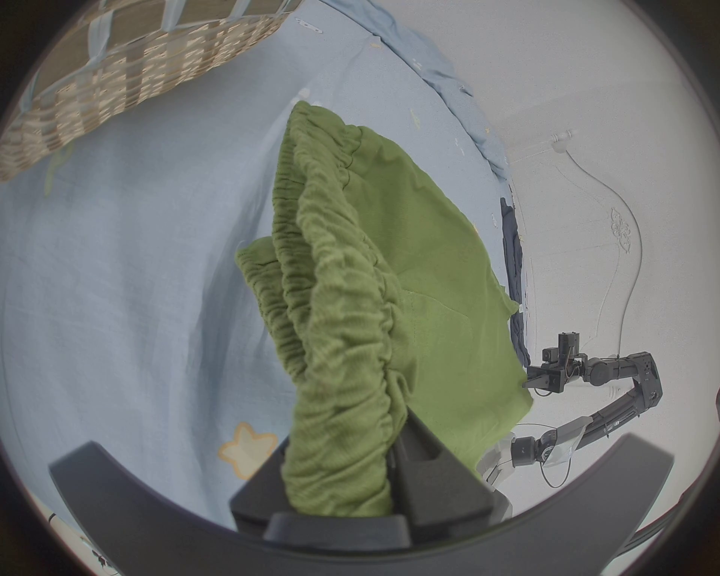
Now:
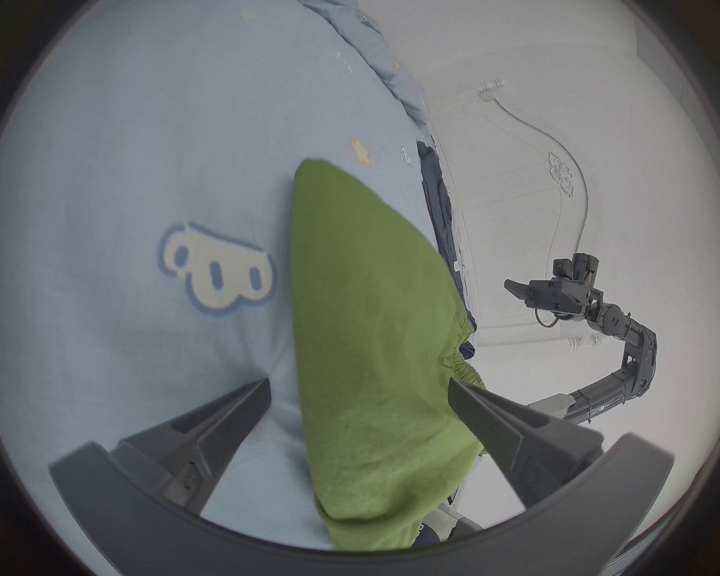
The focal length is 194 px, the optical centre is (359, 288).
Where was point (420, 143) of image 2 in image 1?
[502, 200]
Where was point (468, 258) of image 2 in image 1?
[532, 302]
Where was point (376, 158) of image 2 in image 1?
[481, 232]
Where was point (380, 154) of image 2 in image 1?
[482, 228]
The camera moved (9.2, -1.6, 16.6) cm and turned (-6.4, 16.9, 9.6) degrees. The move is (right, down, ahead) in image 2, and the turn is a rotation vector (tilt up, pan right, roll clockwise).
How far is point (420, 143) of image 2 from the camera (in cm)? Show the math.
Match in image 1: (502, 200)
Lens distortion: too large to triangulate
Depth by eye ~ 46.8 cm
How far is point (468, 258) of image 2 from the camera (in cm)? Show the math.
Match in image 1: (532, 302)
Lens distortion: too large to triangulate
Depth by eye ~ 78.2 cm
